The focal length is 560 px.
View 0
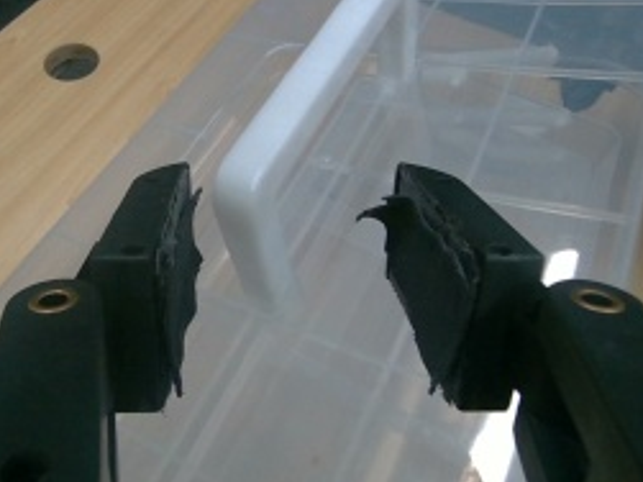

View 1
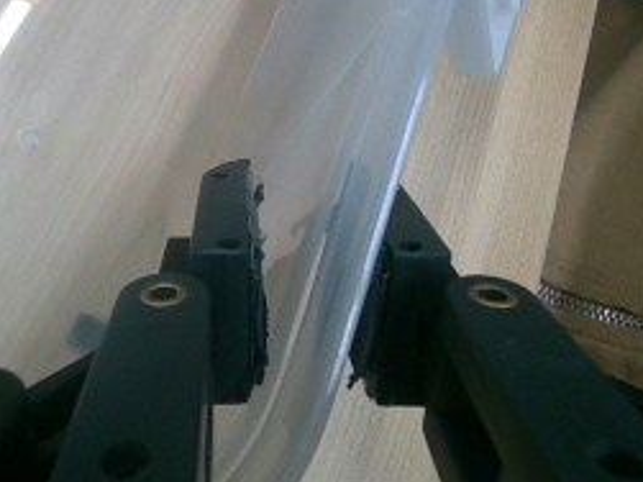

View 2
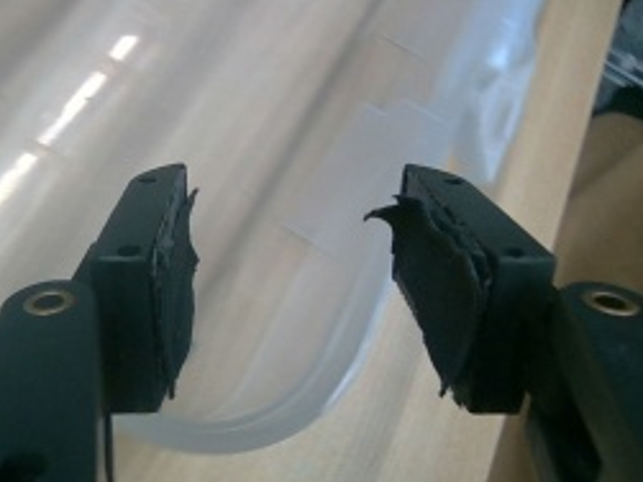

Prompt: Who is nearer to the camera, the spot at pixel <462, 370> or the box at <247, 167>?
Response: spot at pixel <462, 370>

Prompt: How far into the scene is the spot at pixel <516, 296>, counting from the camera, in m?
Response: 0.083

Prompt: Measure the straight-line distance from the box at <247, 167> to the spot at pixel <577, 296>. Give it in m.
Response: 0.175

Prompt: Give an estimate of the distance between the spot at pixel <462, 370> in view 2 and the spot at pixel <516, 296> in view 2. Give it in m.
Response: 0.014

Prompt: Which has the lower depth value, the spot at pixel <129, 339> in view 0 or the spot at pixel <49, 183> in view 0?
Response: spot at pixel <129, 339> in view 0

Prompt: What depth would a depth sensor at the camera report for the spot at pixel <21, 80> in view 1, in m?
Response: 0.156

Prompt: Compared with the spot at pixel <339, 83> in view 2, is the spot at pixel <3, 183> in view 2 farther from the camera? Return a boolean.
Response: False

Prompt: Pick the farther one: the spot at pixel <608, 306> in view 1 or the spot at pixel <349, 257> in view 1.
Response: spot at pixel <608, 306> in view 1

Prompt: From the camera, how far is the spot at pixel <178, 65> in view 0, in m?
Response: 0.489

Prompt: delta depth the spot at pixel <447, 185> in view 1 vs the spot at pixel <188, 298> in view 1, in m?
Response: 0.125

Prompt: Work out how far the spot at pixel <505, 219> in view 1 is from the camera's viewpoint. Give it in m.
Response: 0.202

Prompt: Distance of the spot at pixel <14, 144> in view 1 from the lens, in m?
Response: 0.152

